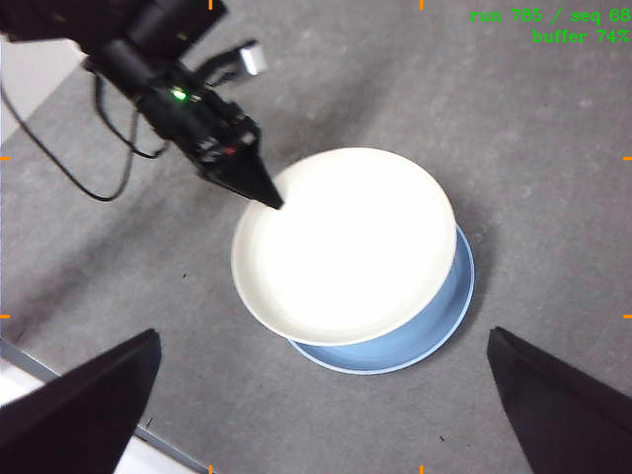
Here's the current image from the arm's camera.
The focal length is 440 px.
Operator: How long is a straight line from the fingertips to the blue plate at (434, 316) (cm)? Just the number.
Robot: 30.6
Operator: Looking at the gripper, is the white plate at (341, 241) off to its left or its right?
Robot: right
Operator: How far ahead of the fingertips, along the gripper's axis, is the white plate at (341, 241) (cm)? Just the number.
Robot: 28.4
